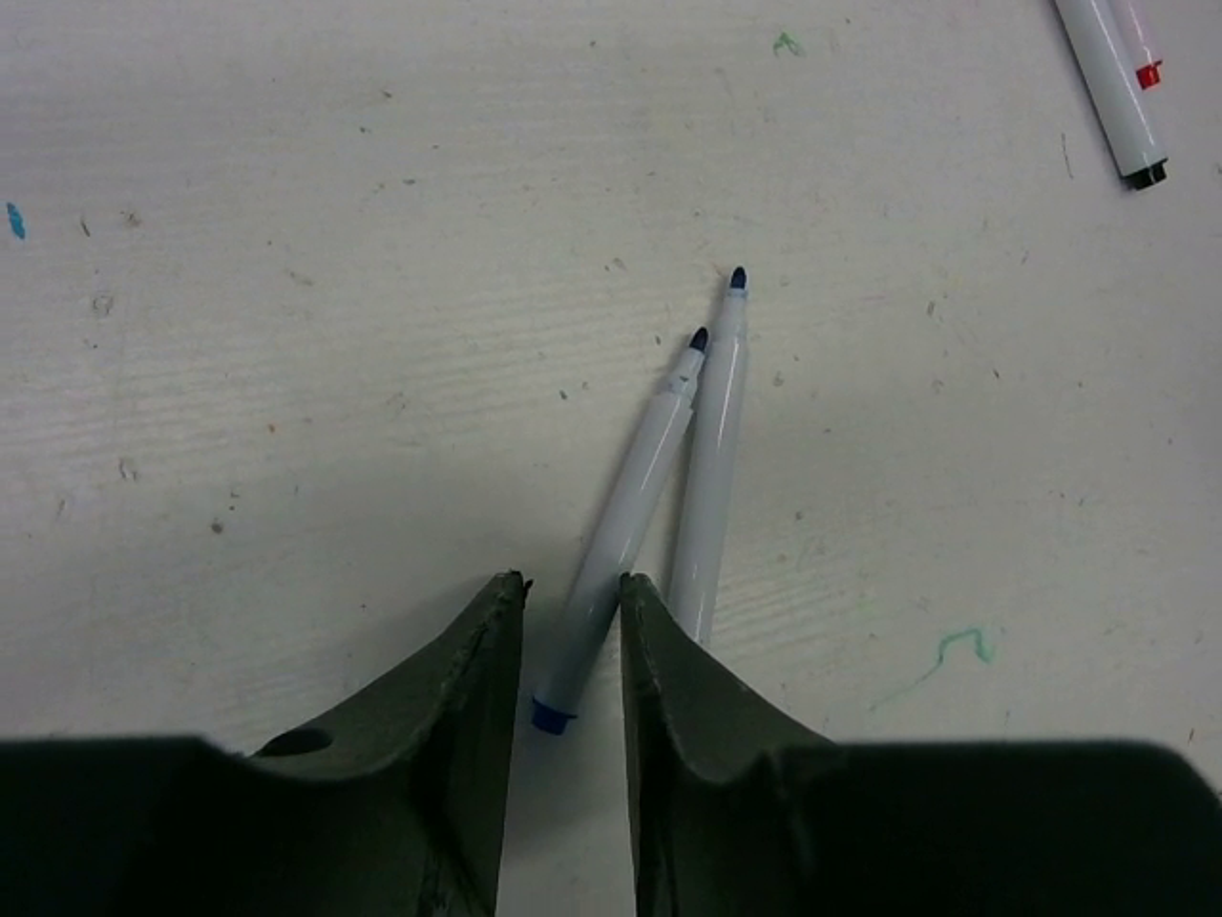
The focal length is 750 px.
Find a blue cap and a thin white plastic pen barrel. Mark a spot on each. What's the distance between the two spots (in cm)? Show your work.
Blue cap: at (545, 717), depth ≈ 15.0 cm
Thin white plastic pen barrel: at (617, 539), depth ≈ 15.6 cm
Gap across the image ≈ 3.8 cm
Depth gap = 15.6 − 15.0 = 0.6 cm
Straight-line distance = √(gap across the image² + depth gap²) = √(3.8² + 0.6²) = 3.8 cm
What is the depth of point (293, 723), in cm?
14.1
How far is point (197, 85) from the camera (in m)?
0.138
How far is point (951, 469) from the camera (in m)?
0.178
